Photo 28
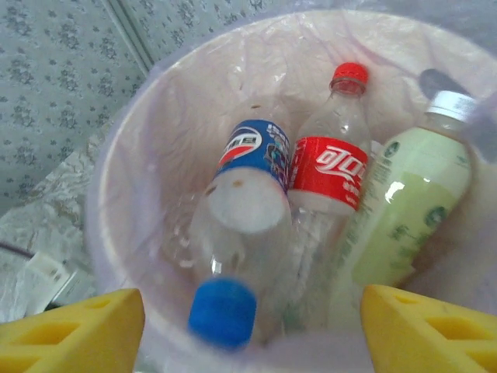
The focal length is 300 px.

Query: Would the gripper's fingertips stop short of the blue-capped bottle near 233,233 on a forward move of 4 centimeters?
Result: yes
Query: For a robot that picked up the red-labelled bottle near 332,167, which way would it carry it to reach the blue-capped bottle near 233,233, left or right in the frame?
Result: left
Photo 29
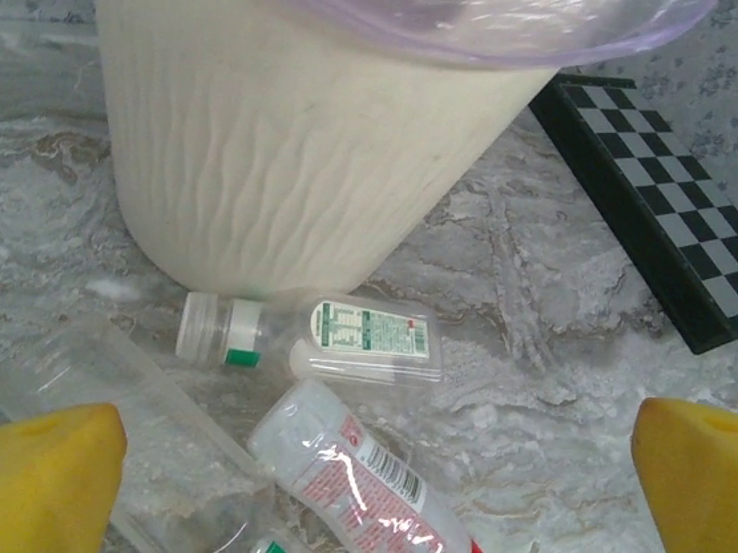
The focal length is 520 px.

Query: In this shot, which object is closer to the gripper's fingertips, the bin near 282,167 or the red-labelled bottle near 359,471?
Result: the bin
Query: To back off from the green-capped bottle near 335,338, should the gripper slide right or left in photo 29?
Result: right
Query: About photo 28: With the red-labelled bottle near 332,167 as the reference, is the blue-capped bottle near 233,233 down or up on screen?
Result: down
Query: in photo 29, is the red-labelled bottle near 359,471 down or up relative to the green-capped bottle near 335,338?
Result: down
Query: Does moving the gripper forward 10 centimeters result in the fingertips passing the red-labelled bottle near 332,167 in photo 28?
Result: no
